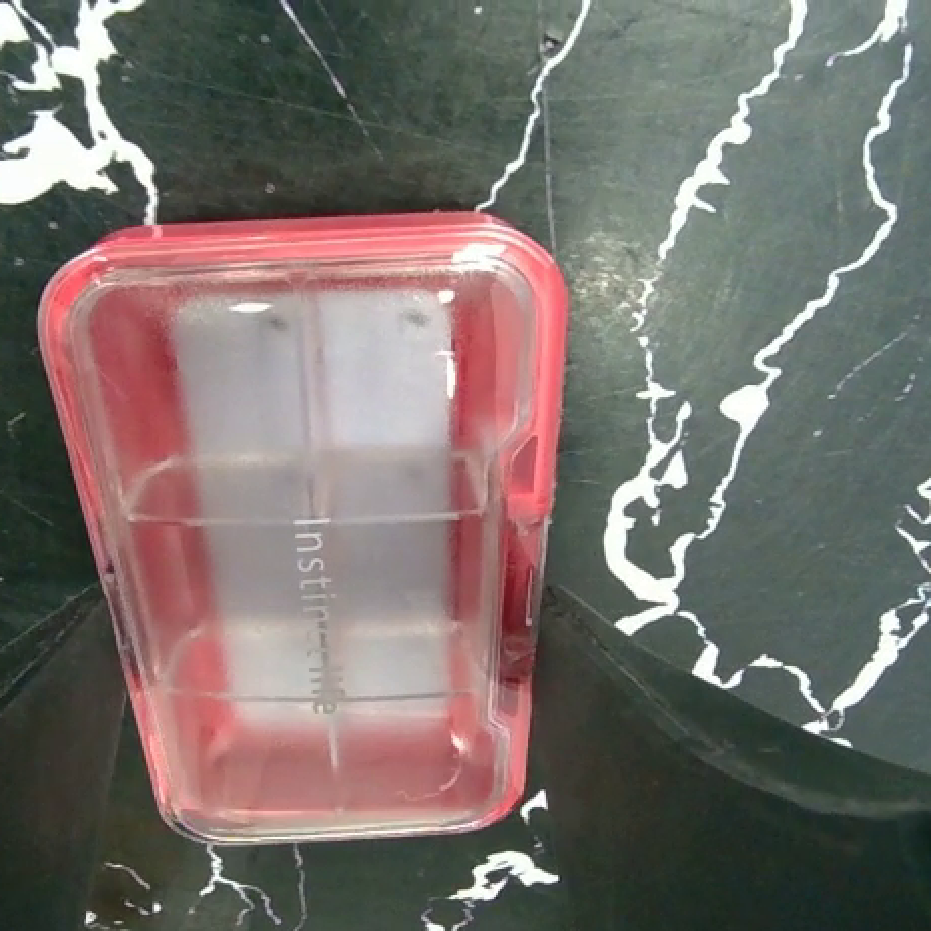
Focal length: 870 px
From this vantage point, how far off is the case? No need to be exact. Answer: 14 centimeters
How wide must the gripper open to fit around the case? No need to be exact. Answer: 7 centimeters
